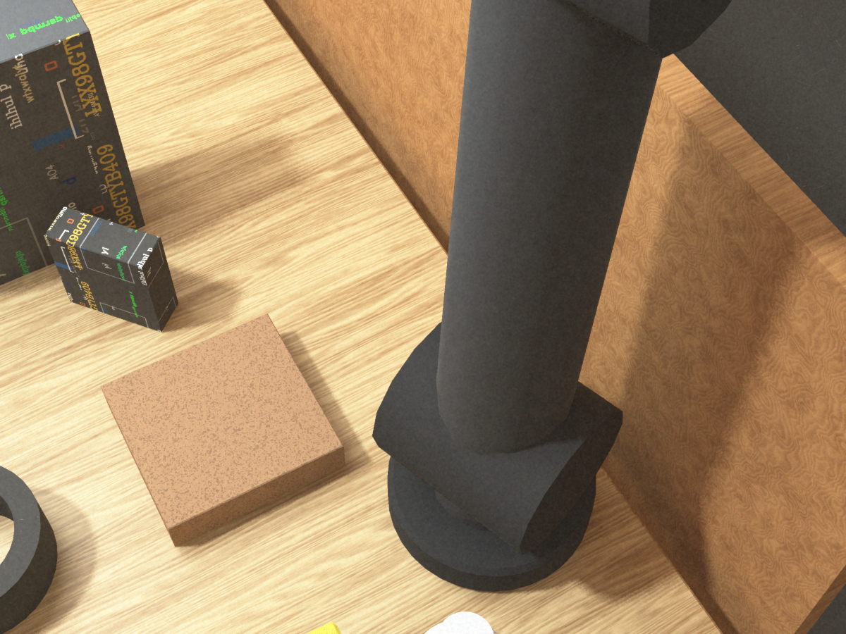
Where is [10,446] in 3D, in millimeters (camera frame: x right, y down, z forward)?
(-294, 92, 914)

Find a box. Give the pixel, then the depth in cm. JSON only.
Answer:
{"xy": [113, 268], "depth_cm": 91.2}

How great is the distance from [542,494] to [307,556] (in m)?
0.203

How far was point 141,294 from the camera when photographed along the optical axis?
0.928m

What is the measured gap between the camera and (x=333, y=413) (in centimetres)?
93.1

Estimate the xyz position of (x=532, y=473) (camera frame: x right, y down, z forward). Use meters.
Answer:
(0.064, 0.091, 0.747)

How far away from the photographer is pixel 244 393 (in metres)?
0.904

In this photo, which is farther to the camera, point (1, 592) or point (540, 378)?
point (1, 592)

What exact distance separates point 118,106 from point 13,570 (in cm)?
44.0

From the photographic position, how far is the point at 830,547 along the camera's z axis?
72.0 centimetres

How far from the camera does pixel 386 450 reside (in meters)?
0.819

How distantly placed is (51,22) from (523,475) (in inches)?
16.90

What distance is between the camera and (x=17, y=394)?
937 millimetres

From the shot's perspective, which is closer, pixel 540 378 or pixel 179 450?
pixel 540 378

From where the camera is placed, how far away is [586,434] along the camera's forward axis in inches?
29.58

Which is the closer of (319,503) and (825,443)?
(825,443)

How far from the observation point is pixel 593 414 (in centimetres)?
76.5

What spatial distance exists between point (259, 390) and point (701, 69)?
1.448 meters
